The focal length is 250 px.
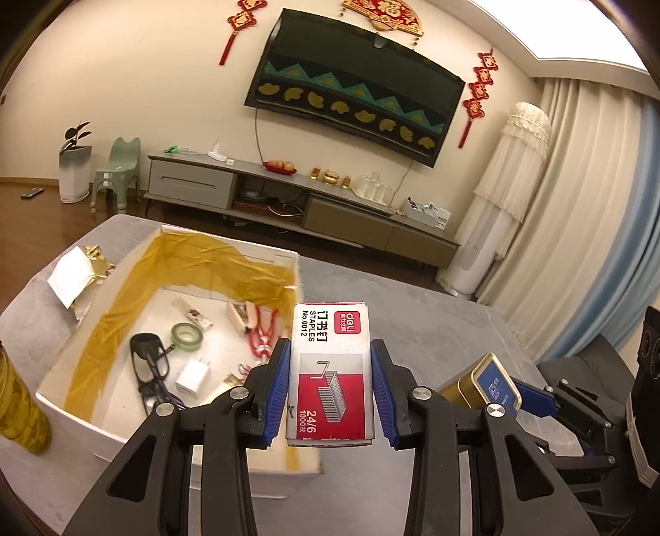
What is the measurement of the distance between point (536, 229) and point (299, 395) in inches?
85.05

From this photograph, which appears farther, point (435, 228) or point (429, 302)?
point (435, 228)

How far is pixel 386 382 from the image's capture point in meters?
0.083

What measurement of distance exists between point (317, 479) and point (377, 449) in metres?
0.090

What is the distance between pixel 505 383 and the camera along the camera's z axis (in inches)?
4.74

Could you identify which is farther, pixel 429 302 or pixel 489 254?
pixel 489 254

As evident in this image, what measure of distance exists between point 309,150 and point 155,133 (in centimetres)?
119.5

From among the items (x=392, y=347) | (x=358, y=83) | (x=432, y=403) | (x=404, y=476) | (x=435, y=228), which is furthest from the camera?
(x=435, y=228)

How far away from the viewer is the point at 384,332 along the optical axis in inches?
18.79

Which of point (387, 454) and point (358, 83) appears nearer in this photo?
point (387, 454)

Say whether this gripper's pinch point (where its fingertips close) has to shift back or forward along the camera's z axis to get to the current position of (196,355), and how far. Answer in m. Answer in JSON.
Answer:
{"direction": "forward", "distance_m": 0.164}

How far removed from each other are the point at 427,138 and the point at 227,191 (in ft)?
4.637

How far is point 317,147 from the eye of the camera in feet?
5.258

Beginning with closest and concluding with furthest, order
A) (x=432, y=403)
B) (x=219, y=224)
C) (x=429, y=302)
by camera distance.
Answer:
(x=432, y=403) < (x=429, y=302) < (x=219, y=224)

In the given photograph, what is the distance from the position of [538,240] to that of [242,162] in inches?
88.28

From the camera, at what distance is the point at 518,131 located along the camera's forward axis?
1245mm

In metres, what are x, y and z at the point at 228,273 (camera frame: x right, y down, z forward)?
(-0.154, -0.009, 0.363)

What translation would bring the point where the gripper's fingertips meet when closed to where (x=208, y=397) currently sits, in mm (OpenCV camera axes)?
(-143, 105, 121)

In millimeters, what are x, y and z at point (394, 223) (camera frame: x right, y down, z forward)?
(422, -369, 1605)

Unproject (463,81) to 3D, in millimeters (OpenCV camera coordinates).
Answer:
(983, -1467, 1242)

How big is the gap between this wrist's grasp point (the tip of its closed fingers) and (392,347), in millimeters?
349

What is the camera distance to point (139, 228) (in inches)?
19.10

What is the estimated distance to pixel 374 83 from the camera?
1.279m

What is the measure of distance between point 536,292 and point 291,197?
196.4 centimetres

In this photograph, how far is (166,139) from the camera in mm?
1356

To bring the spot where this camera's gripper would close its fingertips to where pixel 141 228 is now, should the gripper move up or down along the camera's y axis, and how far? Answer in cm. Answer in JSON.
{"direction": "up", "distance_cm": 16.1}

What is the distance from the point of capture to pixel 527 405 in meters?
0.114
